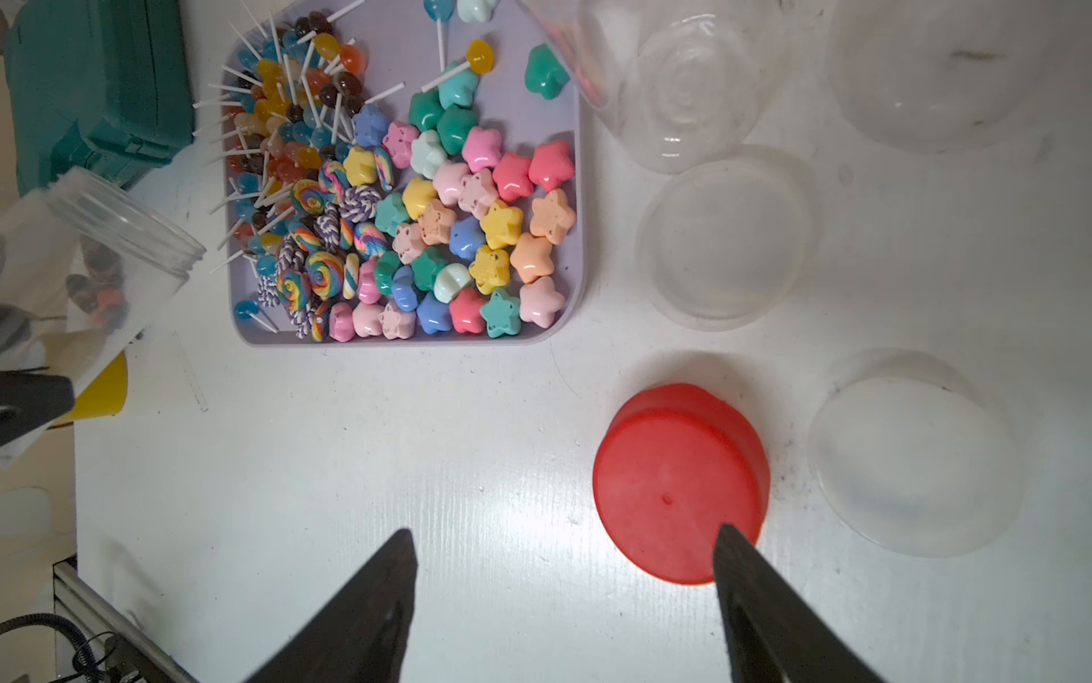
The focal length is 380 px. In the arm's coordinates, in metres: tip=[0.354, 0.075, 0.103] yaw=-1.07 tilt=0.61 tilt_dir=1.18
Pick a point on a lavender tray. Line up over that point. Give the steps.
Lavender tray: pixel (392, 29)
Where the gripper would land: (622, 469)
Gap right in the picture ≈ -0.154 m
Gap up in the picture ≈ 0.228 m
Picture right, in the arm's axes = (cos(yaw), sin(yaw)) = (cos(-1.07), sin(-1.07)) = (0.480, -0.877)
Picture up, in the arm's axes = (-sin(yaw), cos(yaw)) = (0.877, 0.480)
Move = gap right × picture right + gap up × picture up = -0.154 × (0.480, -0.877) + 0.228 × (0.877, 0.480) = (0.126, 0.244) m
Target = tip + move = (0.354, 0.075) + (0.126, 0.244) = (0.480, 0.319) m
Distance to move = √(0.126² + 0.244²) = 0.275 m
Lined up to begin with (within 0.02 m)? 0.275 ≥ 0.02, so no
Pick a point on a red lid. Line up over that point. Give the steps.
Red lid: pixel (680, 475)
Where the gripper would land: (622, 469)
Gap right in the picture ≈ 0.022 m
Gap up in the picture ≈ 0.001 m
Picture right, in the arm's axes = (cos(yaw), sin(yaw)) = (cos(-1.07), sin(-1.07)) = (0.480, -0.877)
Picture up, in the arm's axes = (-sin(yaw), cos(yaw)) = (0.877, 0.480)
Move = gap right × picture right + gap up × picture up = 0.022 × (0.480, -0.877) + 0.001 × (0.877, 0.480) = (0.011, -0.019) m
Target = tip + move = (0.354, 0.075) + (0.011, -0.019) = (0.365, 0.056) m
Distance to move = √(0.011² + (-0.019)²) = 0.022 m
Lined up to begin with (within 0.02 m)? 0.022 ≥ 0.02, so no
